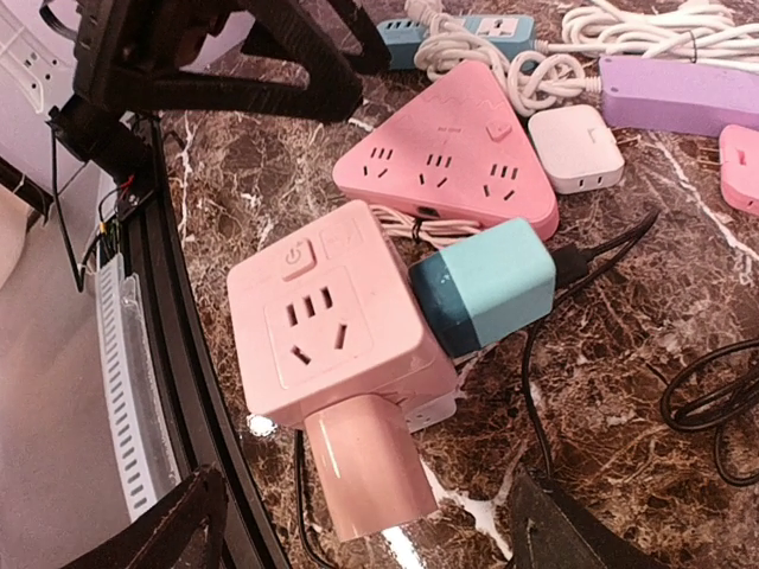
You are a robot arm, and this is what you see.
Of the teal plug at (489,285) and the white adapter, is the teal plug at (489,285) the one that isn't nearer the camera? No.
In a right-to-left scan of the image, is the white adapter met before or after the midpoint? Before.
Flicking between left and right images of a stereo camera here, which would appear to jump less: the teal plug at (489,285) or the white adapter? The white adapter.
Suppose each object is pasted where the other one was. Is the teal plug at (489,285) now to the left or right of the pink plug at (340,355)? Left.
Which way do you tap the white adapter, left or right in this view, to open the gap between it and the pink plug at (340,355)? Right.
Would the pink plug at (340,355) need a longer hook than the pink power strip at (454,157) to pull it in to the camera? No.
